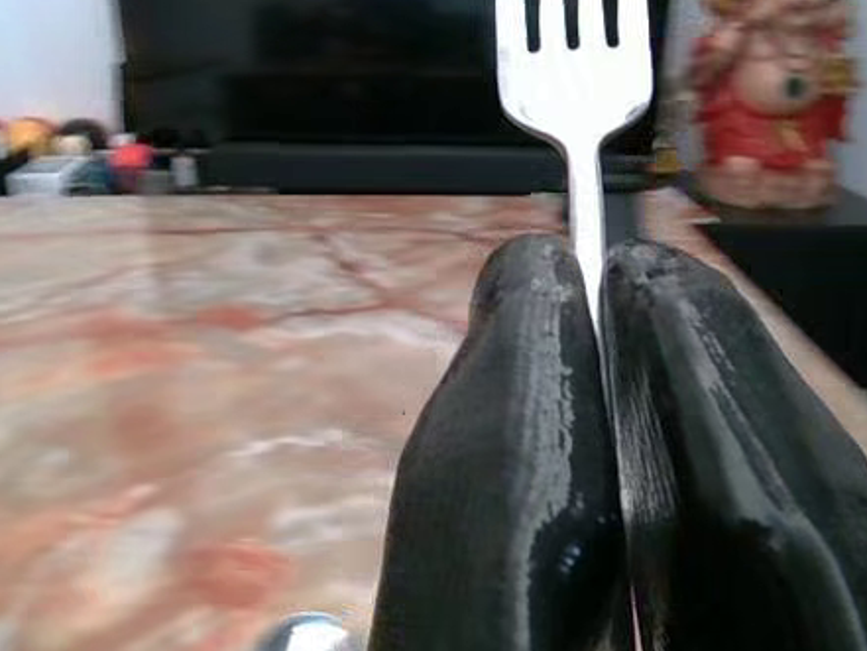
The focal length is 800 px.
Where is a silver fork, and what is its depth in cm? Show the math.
Location: (571, 95)
Opposite edges: (500, 91), (651, 85)
Span in pixels = √((651 − 500)² + (91 − 85)²) = 151 px
Physical span ≈ 2.2 cm
Distance = focal length × physical span / span in pixels = 800 × 2.2 / 151 = 11.7 cm
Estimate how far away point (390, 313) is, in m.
0.583
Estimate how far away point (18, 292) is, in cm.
62.3
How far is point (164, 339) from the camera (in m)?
0.541
